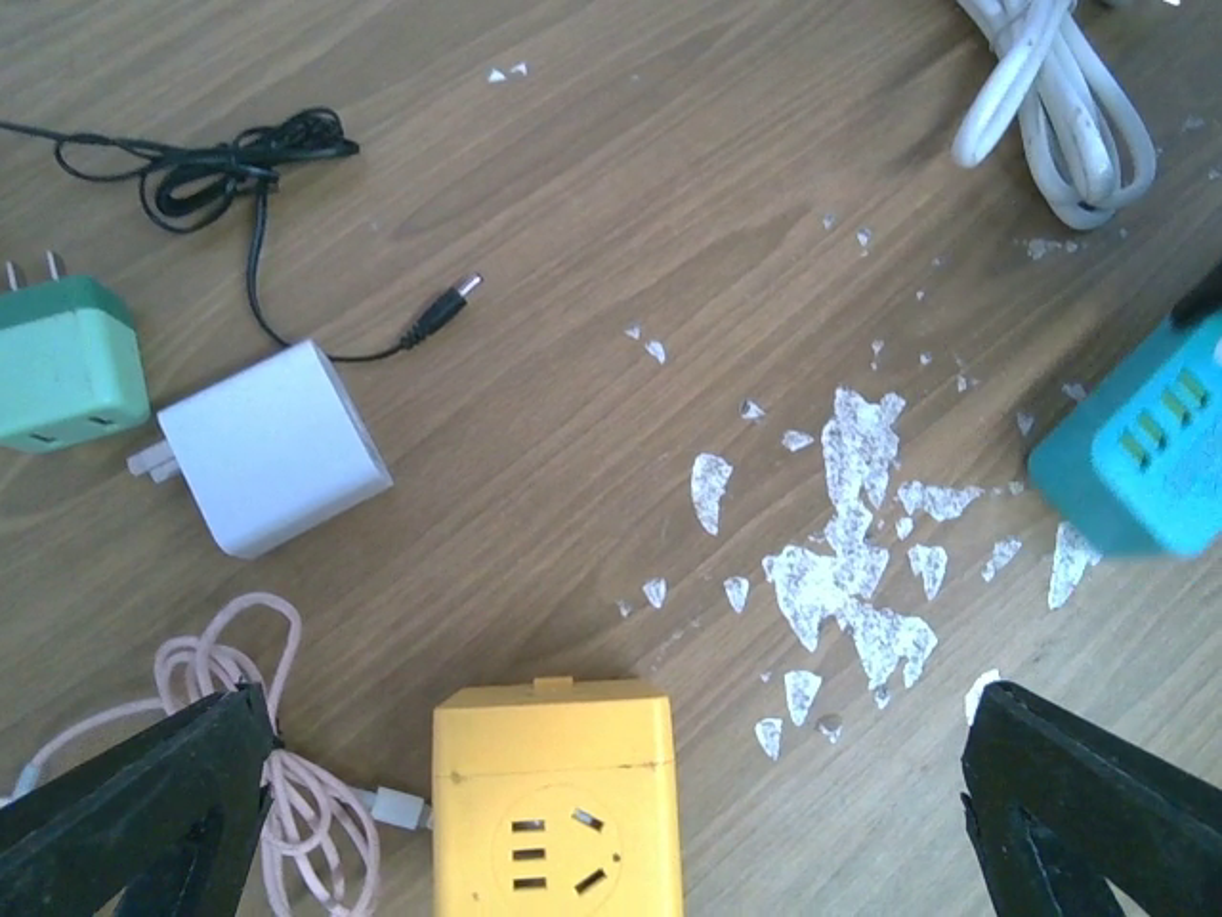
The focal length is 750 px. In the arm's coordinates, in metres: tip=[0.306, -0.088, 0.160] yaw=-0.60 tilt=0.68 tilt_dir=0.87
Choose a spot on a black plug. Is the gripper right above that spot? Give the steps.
Black plug: pixel (443, 310)
Going straight down, the gripper lands at: (586, 692)
Offset right in the picture: about -0.047 m
Offset up in the picture: about 0.123 m
Picture right, in the arm's axes = (cos(yaw), sin(yaw)) = (cos(-0.60), sin(-0.60)) = (0.825, -0.565)
Picture up, in the arm's axes = (-sin(yaw), cos(yaw)) = (0.565, 0.825)
Move = offset right * picture right + offset up * picture up = -0.047 * (0.825, -0.565) + 0.123 * (0.565, 0.825) = (0.031, 0.128) m
New position = tip + move = (0.306, -0.088) + (0.031, 0.128) = (0.337, 0.040) m
Distance to move = sqrt(0.031^2 + 0.128^2) = 0.132 m
Lined up (within 0.02 m)? 0.132 >= 0.02, so no
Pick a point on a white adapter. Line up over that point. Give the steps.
White adapter: pixel (273, 449)
Going straight down, the gripper lands at: (586, 692)
Offset right in the picture: about -0.092 m
Offset up in the picture: about 0.068 m
Picture right, in the arm's axes = (cos(yaw), sin(yaw)) = (cos(-0.60), sin(-0.60)) = (0.825, -0.565)
Picture up, in the arm's axes = (-sin(yaw), cos(yaw)) = (0.565, 0.825)
Move = offset right * picture right + offset up * picture up = -0.092 * (0.825, -0.565) + 0.068 * (0.565, 0.825) = (-0.037, 0.108) m
New position = tip + move = (0.306, -0.088) + (-0.037, 0.108) = (0.269, 0.020) m
Distance to move = sqrt((-0.037)^2 + 0.108^2) = 0.114 m
Lined up before the move (within 0.02 m)? 0.114 >= 0.02, so no
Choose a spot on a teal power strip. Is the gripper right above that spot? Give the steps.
Teal power strip: pixel (1131, 467)
Going straight down, the gripper lands at: (586, 692)
Offset right in the picture: about 0.174 m
Offset up in the picture: about 0.063 m
Picture right, in the arm's axes = (cos(yaw), sin(yaw)) = (cos(-0.60), sin(-0.60)) = (0.825, -0.565)
Picture up, in the arm's axes = (-sin(yaw), cos(yaw)) = (0.565, 0.825)
Move = offset right * picture right + offset up * picture up = 0.174 * (0.825, -0.565) + 0.063 * (0.565, 0.825) = (0.179, -0.046) m
New position = tip + move = (0.306, -0.088) + (0.179, -0.046) = (0.485, -0.134) m
Distance to move = sqrt(0.179^2 + (-0.046)^2) = 0.185 m
Lined up (within 0.02 m)? 0.185 >= 0.02, so no
